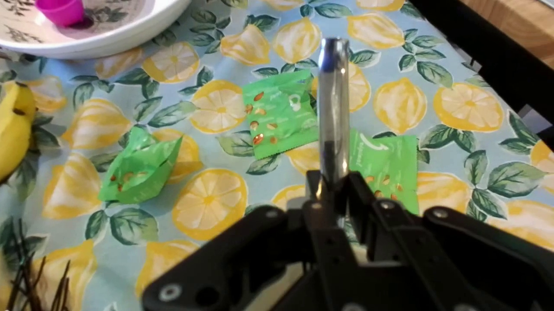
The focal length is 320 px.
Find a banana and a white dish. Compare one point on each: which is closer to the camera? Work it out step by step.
Banana: at (15, 130), depth ≈ 32.6 cm
White dish: at (117, 45), depth ≈ 39.2 cm
Comparison: 32.6 < 39.2
Closer: banana
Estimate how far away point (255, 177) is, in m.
0.342
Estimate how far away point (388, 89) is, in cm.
39.7
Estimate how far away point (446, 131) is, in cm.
36.0
